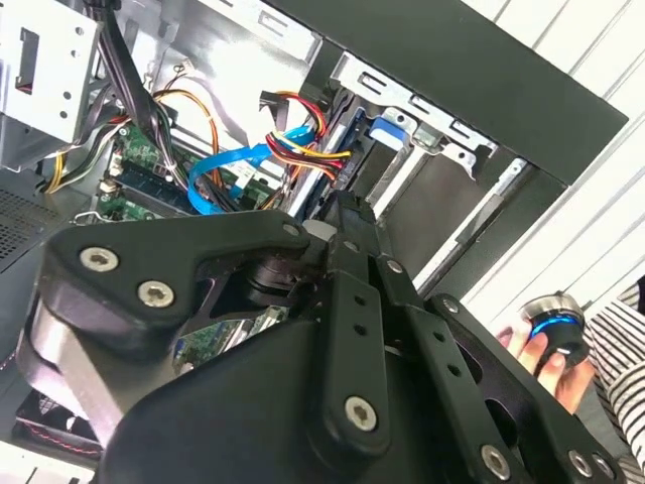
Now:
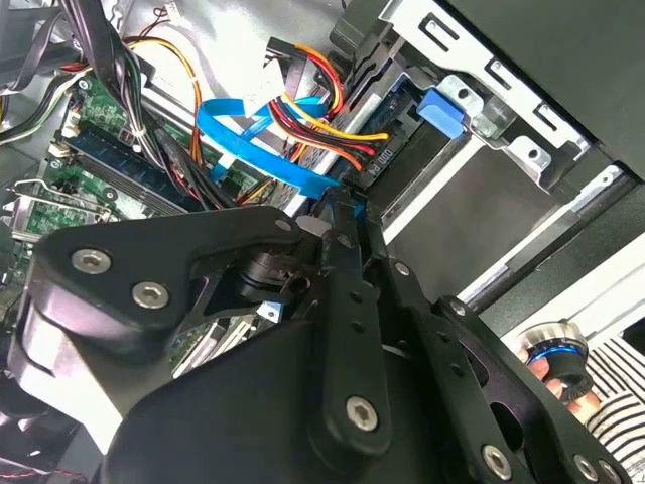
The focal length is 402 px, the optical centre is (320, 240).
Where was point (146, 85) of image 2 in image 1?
[172, 126]
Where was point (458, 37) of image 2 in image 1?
[385, 85]
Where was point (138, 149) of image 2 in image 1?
[170, 179]
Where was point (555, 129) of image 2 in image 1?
[468, 137]
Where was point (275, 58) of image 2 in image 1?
[266, 105]
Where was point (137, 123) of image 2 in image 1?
[169, 159]
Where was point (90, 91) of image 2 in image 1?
[128, 136]
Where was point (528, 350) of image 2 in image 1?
[530, 320]
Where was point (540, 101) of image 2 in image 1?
[453, 119]
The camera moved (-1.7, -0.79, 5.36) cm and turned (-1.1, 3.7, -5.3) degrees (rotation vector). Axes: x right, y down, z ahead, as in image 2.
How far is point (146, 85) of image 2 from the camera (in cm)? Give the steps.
In image 1: (172, 126)
Lens distortion: small
Without the rotation = (172, 126) rotated by (1.1, -3.7, 5.3) degrees = (153, 100)
Disparity in y = 100 - 85 = 15 px
Pixels from centre = 100 - 240 = -140 px
Depth = (focal length * move down - pixels from centre * move ahead) / disparity = (402 * (-0.79) - (-140) * 5.36) / 15 = (-317.58 - (-750.4)) / 15 = 432.82 / 15 = 28.9 cm
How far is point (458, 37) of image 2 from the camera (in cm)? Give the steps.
In image 1: (385, 85)
Lens distortion: small
Without the rotation = (385, 85) rotated by (1.1, -3.7, 5.3) degrees = (373, 83)
Disparity in x = 373 - 458 = -85 px
Pixels from centre = 373 - 320 = 53 px
Depth = (focal length * move right - pixels from centre * move ahead) / disparity = (402 * (-1.7) - 53 * 5.36) / (-85) = (-683.4 - 284.08) / (-85) = -967.48 / (-85) = 11.4 cm
